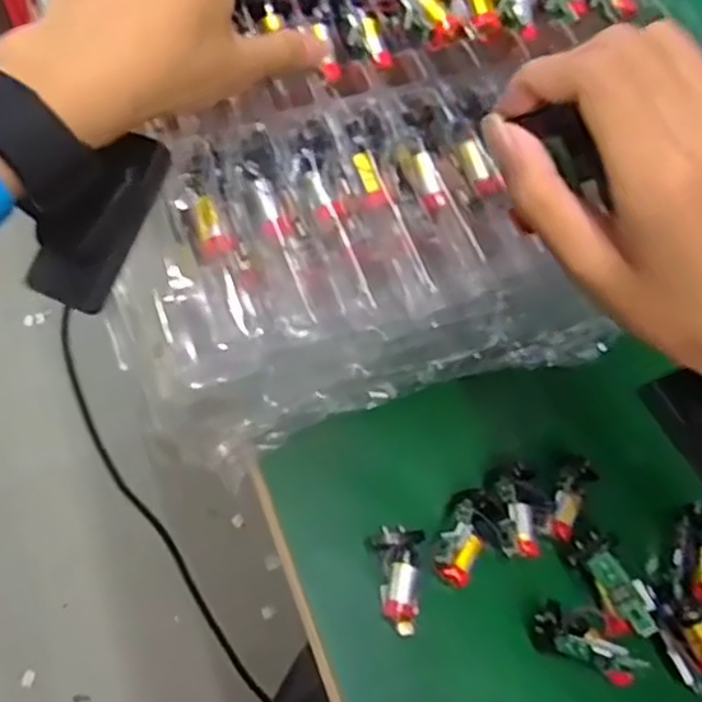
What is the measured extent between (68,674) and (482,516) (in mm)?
843

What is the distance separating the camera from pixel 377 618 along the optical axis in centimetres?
47.5

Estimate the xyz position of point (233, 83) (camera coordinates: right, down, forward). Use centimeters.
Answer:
(-4.7, -10.7, 29.5)

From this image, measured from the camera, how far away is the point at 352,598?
47.7cm

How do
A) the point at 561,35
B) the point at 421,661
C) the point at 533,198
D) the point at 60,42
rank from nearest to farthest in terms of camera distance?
the point at 60,42, the point at 533,198, the point at 561,35, the point at 421,661

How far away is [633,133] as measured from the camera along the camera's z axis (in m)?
0.26

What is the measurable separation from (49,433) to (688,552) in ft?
2.95

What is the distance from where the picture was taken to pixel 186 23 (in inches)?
10.35

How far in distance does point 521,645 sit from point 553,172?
0.987ft

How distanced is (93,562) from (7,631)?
0.14m

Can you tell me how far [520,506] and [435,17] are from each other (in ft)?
0.95

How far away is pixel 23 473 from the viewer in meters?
1.12

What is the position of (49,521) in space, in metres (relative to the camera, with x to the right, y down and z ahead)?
(-0.444, 0.247, 1.131)

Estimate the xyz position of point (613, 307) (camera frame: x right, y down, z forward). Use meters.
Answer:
(0.091, -0.017, 0.291)

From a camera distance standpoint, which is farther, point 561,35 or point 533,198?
point 561,35

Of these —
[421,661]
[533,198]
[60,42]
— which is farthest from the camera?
[421,661]

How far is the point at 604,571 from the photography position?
48.4cm

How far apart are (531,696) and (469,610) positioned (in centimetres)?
5.0

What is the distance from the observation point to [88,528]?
1147 millimetres

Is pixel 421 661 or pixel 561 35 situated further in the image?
pixel 421 661

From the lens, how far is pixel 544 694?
47.2cm

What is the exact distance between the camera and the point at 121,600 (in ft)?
3.73
